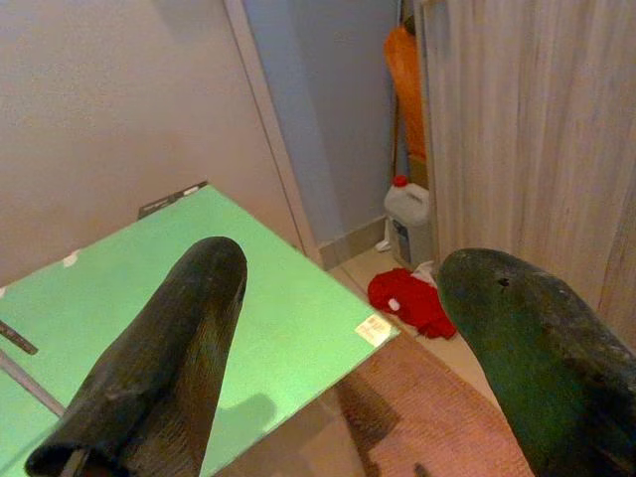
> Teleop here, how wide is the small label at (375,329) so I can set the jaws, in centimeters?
approx. 2.9cm
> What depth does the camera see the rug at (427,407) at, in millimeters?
approx. 880mm
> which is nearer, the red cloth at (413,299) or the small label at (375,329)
the small label
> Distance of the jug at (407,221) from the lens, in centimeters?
approx. 106.4cm
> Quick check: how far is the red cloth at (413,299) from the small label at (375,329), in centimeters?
approx. 74.2cm
